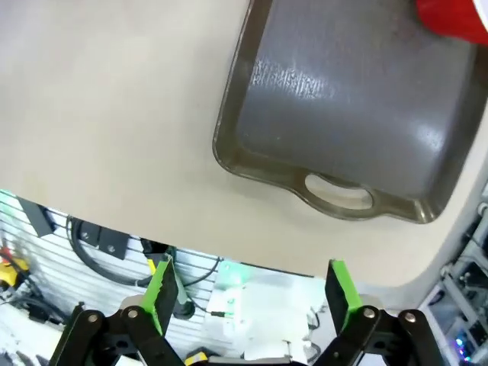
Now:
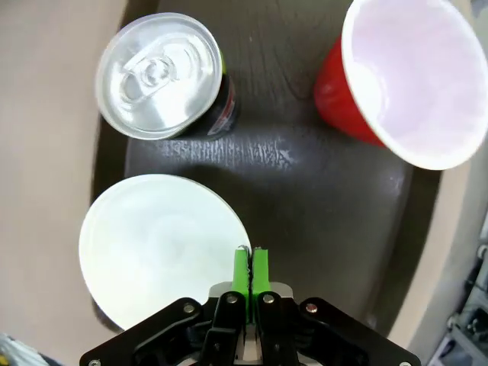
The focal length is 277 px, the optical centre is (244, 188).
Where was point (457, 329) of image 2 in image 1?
[449, 278]
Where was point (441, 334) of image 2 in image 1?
[434, 281]
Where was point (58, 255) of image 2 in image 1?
[167, 98]
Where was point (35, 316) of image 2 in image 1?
[110, 178]
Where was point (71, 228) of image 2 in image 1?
[192, 69]
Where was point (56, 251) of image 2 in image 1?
[165, 94]
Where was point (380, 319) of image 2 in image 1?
[442, 189]
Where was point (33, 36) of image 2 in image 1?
out of view
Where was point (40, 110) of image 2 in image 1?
out of view
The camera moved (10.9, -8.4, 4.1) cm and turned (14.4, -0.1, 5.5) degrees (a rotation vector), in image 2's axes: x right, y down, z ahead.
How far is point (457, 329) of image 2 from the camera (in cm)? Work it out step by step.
Same point in image 1: (449, 278)
Lens distortion: too large to triangulate
Estimated depth ≈ 123.5 cm
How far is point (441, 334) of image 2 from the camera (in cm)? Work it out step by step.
Same point in image 1: (434, 281)
Lens distortion: too large to triangulate
Estimated depth ≈ 136.0 cm
